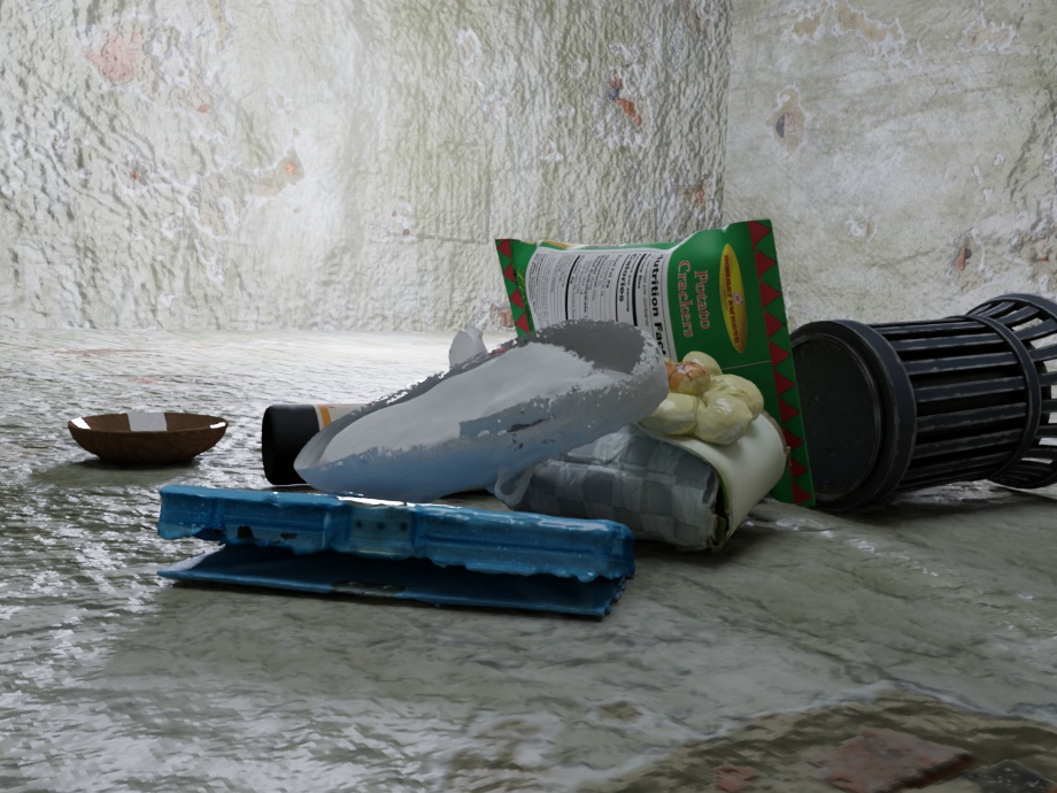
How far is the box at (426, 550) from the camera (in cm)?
54.5
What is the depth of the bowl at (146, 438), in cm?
85.2
